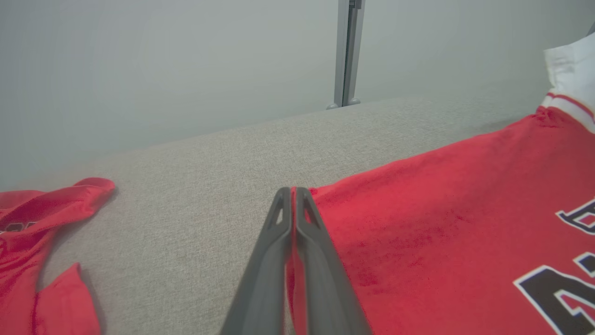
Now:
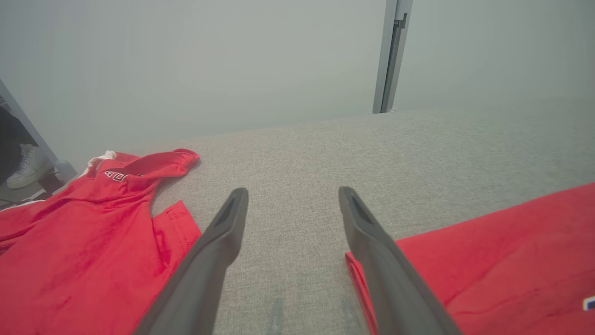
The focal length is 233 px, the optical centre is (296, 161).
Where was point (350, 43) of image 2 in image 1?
[304, 28]
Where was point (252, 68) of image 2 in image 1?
[193, 61]
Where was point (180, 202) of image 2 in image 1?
[75, 266]
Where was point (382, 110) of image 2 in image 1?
[343, 101]
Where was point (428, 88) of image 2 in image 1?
[389, 73]
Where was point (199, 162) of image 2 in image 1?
[115, 193]
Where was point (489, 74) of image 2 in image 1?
[448, 56]
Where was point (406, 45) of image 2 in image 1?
[364, 28]
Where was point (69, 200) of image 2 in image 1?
out of view
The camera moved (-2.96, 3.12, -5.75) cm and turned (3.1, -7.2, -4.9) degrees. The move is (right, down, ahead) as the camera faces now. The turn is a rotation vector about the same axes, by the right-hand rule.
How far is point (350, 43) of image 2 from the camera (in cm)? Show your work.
Same point in image 1: (304, 28)
Lens distortion: small
Corrected for the turn = (304, 28) rotated by (-3.1, 7.2, 4.9) degrees = (344, 45)
Shift in x = 344 - 350 = -6 px, too small to triangulate
Depth ≈ 60.8 cm
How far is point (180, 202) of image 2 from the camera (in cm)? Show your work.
Same point in image 1: (75, 266)
Lens distortion: too large to triangulate
Depth ≈ 23.3 cm
